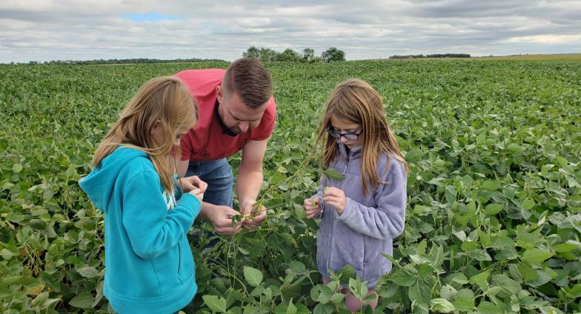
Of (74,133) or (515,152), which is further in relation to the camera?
(74,133)

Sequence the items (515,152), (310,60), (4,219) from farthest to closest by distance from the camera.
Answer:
(310,60) → (515,152) → (4,219)

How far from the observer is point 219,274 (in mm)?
2102

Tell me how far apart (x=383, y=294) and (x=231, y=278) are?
2.78 ft

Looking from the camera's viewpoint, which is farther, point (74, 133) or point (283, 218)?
point (74, 133)

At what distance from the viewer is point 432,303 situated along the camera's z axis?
1.32 metres

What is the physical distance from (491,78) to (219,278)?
47.4 feet

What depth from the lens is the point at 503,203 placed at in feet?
7.99

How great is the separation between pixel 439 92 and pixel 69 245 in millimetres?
8582

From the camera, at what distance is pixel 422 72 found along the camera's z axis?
19500mm

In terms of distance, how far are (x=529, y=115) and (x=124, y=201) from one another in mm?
5296

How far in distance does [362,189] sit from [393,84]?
1308 cm

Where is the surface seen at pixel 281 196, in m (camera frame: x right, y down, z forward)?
(-0.05, 0.21, 2.20)

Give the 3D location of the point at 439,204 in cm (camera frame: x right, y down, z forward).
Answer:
(83, 26, 229)

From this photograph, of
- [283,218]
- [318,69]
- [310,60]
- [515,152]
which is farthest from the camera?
[310,60]

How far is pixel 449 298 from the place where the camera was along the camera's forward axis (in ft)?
4.75

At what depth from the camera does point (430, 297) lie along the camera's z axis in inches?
52.8

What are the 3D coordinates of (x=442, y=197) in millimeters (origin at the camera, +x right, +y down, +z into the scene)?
(970, 257, 2605)

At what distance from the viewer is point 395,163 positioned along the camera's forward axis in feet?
5.58

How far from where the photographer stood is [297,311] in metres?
1.45

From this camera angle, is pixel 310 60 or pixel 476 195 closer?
pixel 476 195

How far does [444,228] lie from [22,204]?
2.51m

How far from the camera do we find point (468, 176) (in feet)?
7.91
